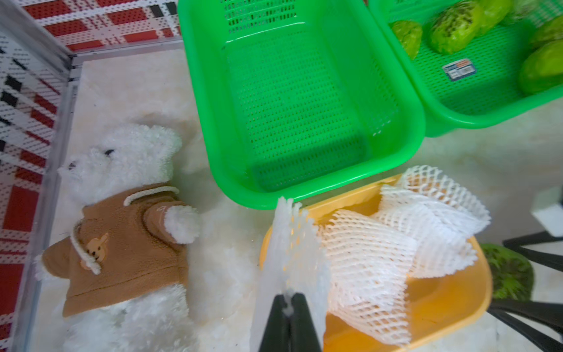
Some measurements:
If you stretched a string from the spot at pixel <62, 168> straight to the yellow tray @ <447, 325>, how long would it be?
45.8 centimetres
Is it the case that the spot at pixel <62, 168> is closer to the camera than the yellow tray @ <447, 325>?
no
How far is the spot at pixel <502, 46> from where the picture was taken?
40.9 centimetres
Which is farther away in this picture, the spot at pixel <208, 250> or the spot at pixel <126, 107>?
the spot at pixel <126, 107>
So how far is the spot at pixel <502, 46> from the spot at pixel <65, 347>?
76.6 centimetres
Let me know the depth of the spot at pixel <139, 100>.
41.5 centimetres
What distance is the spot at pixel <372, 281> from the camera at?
23.5 centimetres
